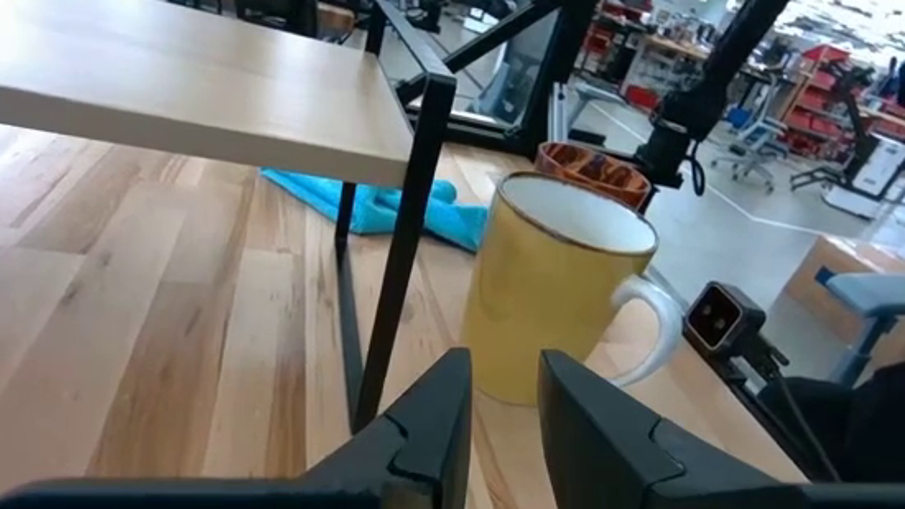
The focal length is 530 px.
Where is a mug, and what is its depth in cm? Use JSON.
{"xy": [560, 295], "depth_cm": 27.8}
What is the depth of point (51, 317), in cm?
28.0
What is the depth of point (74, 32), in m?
0.219
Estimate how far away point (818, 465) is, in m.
0.372
